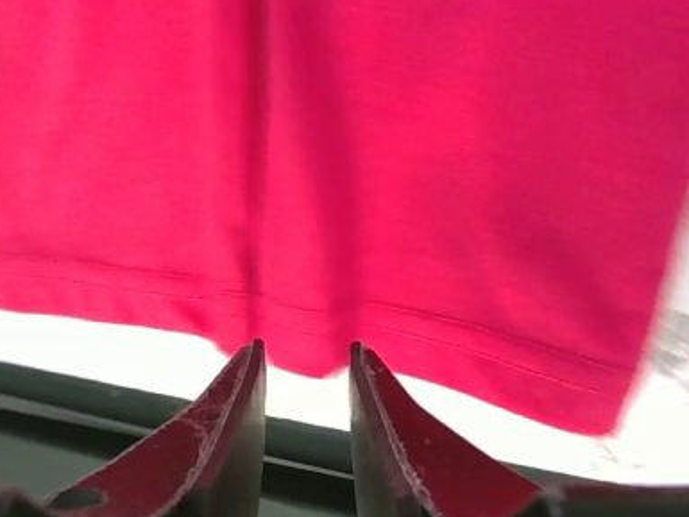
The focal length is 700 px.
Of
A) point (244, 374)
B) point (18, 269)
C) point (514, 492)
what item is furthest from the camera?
point (18, 269)

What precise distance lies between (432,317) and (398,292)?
0.012 m

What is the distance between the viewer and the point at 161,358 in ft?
0.773

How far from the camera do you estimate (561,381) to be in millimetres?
186

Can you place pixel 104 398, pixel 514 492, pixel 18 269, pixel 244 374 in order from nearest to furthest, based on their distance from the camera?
pixel 514 492, pixel 244 374, pixel 18 269, pixel 104 398

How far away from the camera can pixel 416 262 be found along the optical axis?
7.53 inches

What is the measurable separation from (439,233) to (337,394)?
0.219 feet

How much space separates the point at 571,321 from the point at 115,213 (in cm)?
13.5

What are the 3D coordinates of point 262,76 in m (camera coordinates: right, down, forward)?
(-0.022, -0.048, 0.184)

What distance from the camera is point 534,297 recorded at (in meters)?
0.185

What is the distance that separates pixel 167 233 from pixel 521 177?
0.103 m

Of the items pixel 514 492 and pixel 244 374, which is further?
pixel 244 374

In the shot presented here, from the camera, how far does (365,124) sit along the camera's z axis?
0.180m

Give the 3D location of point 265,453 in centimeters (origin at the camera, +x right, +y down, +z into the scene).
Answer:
(-2.8, 7.0, 25.0)

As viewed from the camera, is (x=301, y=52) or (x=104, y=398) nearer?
(x=301, y=52)

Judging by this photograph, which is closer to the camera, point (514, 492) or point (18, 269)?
point (514, 492)

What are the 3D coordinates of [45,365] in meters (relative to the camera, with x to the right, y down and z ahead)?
(-0.110, 0.040, 0.252)

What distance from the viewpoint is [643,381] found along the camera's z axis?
0.193 m

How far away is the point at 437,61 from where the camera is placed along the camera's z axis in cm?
17.0

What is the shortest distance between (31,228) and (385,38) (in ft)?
0.422

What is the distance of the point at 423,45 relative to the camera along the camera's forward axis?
170mm

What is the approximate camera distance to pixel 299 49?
0.578ft

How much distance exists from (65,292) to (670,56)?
0.601 ft
